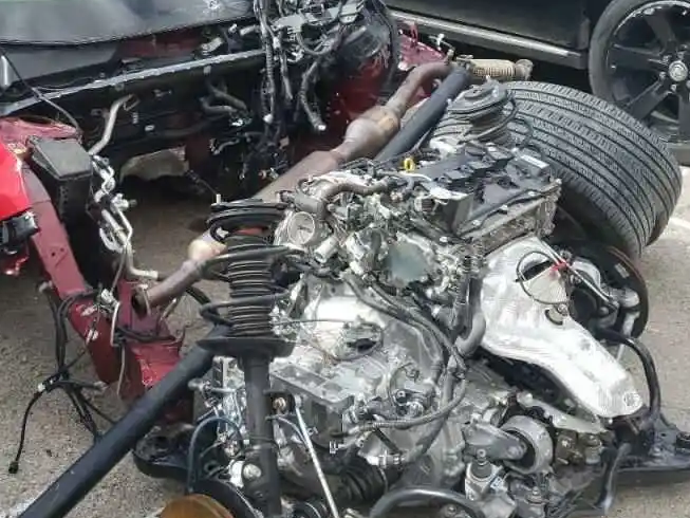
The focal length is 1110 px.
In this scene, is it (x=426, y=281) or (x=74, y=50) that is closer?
(x=426, y=281)

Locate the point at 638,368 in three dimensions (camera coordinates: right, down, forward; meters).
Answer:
(0.95, 0.35, 3.77)

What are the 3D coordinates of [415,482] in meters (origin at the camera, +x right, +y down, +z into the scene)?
(0.17, 0.53, 2.73)

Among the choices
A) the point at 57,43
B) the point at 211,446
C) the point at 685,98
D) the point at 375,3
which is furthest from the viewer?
the point at 685,98

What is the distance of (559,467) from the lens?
9.41 feet

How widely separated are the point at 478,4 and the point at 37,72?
10.3 feet

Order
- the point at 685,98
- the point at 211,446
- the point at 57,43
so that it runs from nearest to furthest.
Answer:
the point at 211,446
the point at 57,43
the point at 685,98

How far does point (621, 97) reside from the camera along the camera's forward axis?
215 inches

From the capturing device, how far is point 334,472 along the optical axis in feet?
8.82

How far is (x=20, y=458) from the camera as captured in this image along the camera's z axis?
10.3ft

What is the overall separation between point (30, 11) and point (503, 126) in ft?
4.94

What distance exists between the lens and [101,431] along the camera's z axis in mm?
3228

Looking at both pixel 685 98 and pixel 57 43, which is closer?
pixel 57 43

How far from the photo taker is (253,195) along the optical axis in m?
3.85

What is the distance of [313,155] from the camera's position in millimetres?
3401

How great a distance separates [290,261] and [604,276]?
1.11m

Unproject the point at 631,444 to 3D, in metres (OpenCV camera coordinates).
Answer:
(0.73, 0.47, 2.97)

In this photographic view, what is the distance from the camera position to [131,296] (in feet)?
9.63

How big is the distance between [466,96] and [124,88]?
1.04 meters

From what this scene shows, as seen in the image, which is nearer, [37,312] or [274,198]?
[274,198]

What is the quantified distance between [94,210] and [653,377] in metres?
1.56

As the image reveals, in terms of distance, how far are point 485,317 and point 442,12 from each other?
3.55 metres

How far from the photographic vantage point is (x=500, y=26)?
19.2 feet
